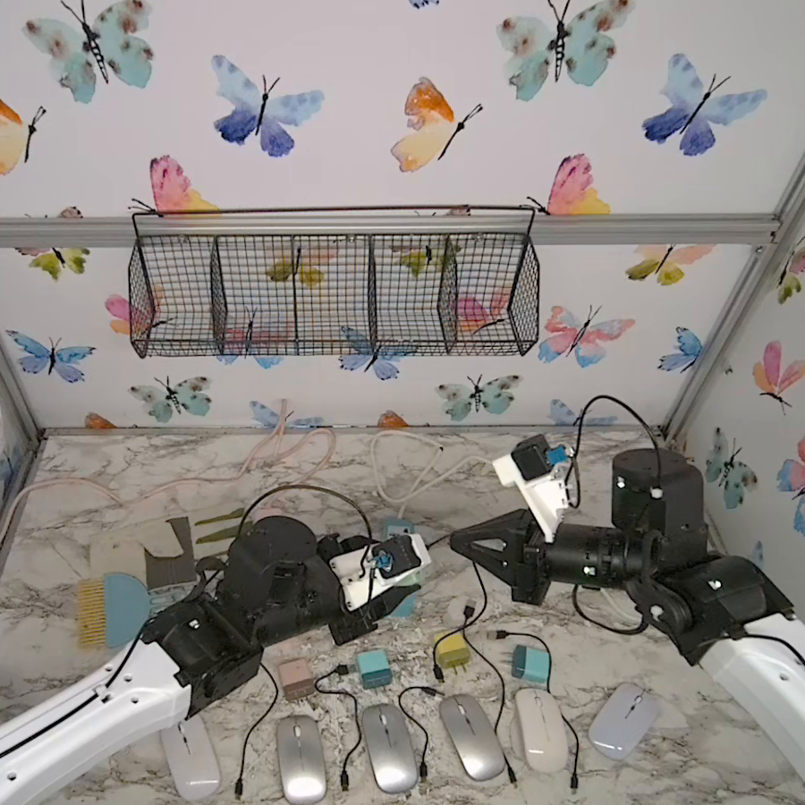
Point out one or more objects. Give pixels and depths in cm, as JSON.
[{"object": "pink charger plug", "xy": [296, 676], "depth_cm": 91.5}, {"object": "silver mouse", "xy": [467, 724], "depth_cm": 87.1}, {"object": "silver mouse", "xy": [394, 756], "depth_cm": 85.6}, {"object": "black cable teal strip", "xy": [551, 699], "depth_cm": 90.2}, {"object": "silver mouse", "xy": [301, 741], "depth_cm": 86.0}, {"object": "lavender mouse", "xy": [622, 721], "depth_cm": 87.9}]
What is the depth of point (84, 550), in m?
1.069
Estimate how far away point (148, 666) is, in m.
0.523
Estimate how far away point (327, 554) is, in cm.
65.9
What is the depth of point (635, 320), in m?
1.097
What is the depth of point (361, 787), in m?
0.846
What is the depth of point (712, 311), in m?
1.085
